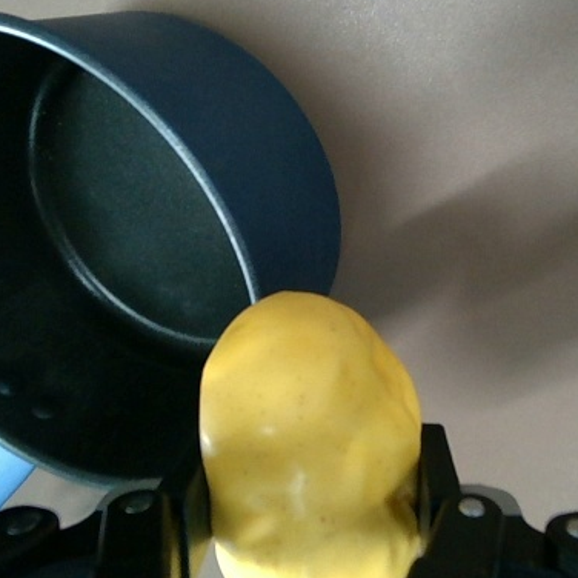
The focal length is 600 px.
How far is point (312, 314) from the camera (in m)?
0.143
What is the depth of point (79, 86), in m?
0.248
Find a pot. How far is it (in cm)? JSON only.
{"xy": [97, 222], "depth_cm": 27.3}
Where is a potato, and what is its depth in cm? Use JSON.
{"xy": [309, 449], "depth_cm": 13.2}
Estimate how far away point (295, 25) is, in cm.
22.2
